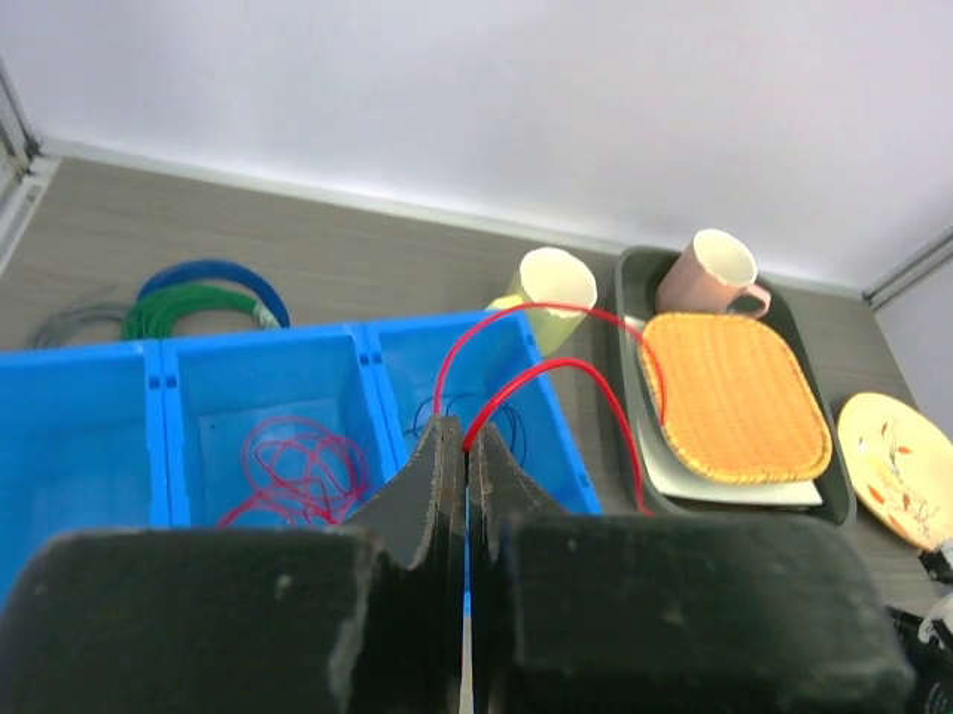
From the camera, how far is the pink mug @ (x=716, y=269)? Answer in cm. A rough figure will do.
about 68 centimeters
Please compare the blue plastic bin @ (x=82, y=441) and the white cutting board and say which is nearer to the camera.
the blue plastic bin
